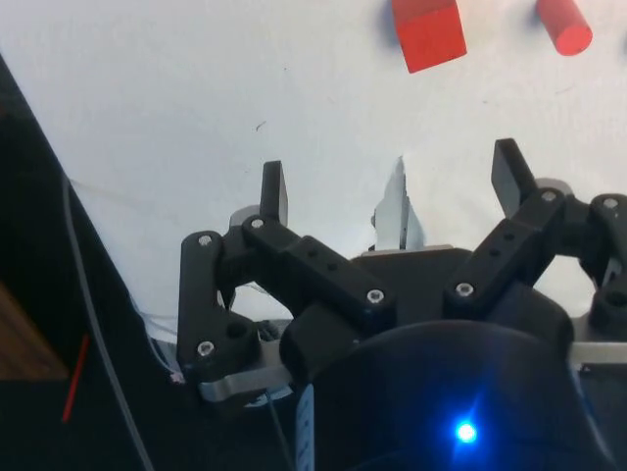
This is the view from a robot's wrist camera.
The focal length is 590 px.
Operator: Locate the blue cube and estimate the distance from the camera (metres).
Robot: I can't see the blue cube here.
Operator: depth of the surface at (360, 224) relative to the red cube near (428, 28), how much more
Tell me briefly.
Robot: 0.254 meters more distance.
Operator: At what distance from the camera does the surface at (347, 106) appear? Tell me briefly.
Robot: Maybe 0.591 meters.
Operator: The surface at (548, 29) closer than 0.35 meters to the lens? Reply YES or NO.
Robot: NO
